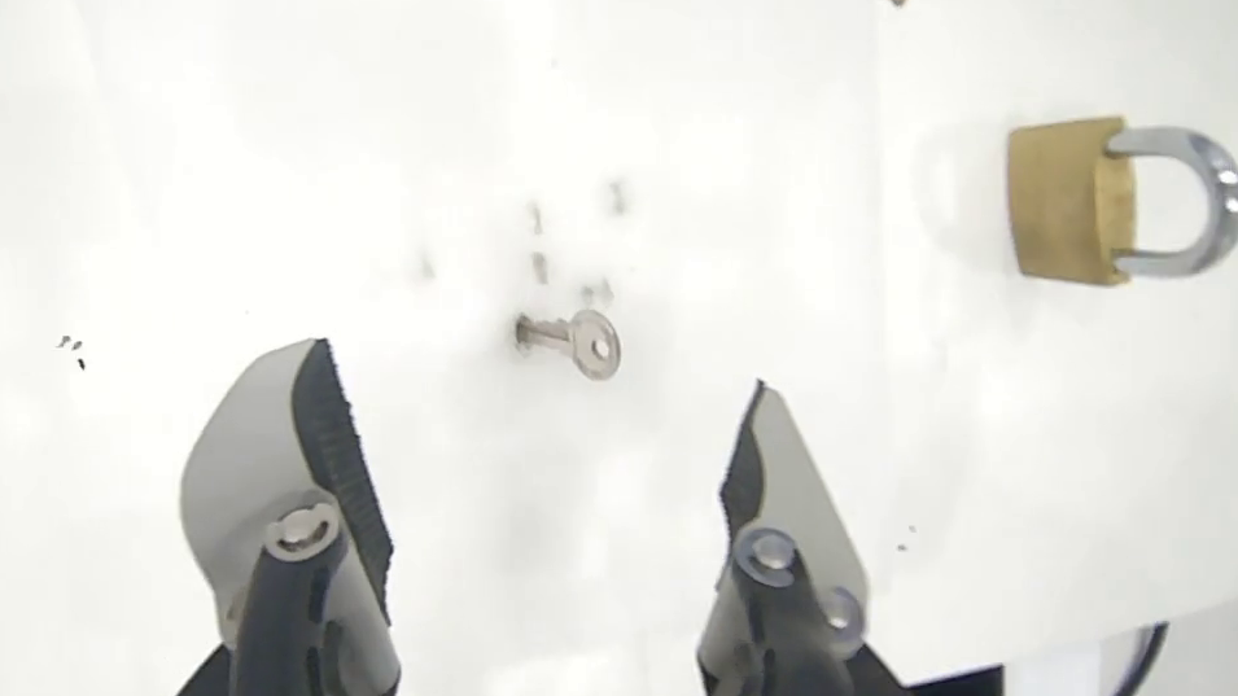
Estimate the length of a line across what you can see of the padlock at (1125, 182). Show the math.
Actual size ≈ 4.0 cm
Edges: (1119, 118), (1135, 275)
Size in the image = √((1135 − 1119)² + (275 − 118)²) = 158 px
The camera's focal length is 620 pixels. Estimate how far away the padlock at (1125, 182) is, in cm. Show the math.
Distance from the camera = focal length × actual size / size in the image = 620 × 4.0 / 158 = 15.7 cm
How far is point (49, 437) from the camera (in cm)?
18.1
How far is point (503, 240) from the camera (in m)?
0.175
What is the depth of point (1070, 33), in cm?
17.2
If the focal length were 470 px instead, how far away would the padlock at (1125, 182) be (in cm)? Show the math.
Distance from the camera = focal length × actual size / size in the image = 470 × 4.0 / 158 = 11.9 cm
